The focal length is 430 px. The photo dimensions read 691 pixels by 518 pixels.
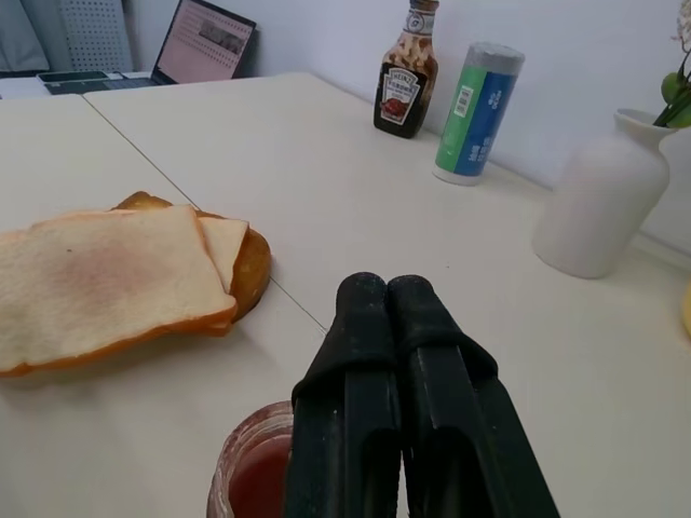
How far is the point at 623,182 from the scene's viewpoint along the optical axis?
343 millimetres

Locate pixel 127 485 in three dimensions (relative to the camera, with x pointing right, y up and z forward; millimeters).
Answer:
(-102, -110, 203)

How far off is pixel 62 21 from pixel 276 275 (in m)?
1.351

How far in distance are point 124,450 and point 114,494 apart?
2.1 cm

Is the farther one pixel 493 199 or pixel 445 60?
pixel 445 60

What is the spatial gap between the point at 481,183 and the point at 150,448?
45.4 centimetres

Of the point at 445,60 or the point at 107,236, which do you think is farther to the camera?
the point at 445,60

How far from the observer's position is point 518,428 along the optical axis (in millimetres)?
60

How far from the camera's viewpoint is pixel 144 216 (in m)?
0.298

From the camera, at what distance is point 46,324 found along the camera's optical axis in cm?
23.3

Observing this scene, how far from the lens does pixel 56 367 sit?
22.5cm

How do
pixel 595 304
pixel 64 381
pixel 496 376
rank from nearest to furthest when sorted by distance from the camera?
pixel 496 376 < pixel 64 381 < pixel 595 304

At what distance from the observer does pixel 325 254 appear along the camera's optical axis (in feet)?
1.206

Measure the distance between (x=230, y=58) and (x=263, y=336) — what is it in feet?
2.664

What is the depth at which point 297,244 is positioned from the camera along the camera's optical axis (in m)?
0.373

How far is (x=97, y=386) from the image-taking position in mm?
241

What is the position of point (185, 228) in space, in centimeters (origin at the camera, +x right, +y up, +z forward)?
(-10.7, 2.1, 29.6)

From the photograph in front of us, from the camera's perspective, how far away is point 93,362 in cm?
25.3

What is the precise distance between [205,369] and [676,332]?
0.379m

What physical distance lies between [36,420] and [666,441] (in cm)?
37.3

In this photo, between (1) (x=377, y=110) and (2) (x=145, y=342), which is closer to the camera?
(2) (x=145, y=342)

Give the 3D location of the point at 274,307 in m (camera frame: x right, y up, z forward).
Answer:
(-0.047, -0.036, 0.311)

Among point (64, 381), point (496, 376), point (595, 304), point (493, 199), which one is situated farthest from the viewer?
point (493, 199)
